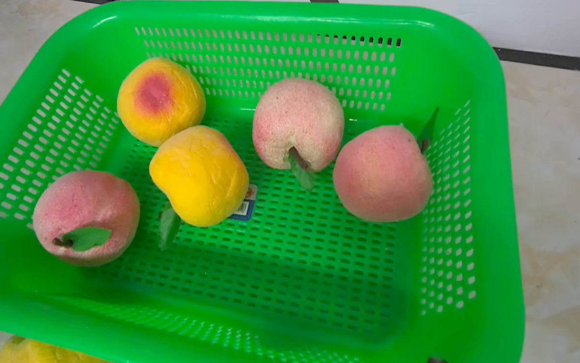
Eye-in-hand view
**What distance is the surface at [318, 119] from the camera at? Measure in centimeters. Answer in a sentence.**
The depth of the surface at [318, 119] is 26.5cm.

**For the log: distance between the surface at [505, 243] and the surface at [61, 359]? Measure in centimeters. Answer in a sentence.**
Taking depth into account, the surface at [505, 243] and the surface at [61, 359] are 27.6cm apart.

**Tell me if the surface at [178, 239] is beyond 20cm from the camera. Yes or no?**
yes

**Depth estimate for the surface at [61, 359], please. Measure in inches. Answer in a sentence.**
The camera sees the surface at [61, 359] at a depth of 8.1in.

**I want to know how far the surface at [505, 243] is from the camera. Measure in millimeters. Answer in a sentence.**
Looking through the camera, the surface at [505, 243] is about 174mm away.

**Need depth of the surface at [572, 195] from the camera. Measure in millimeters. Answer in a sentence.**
The z-distance from the camera to the surface at [572, 195] is 273mm.

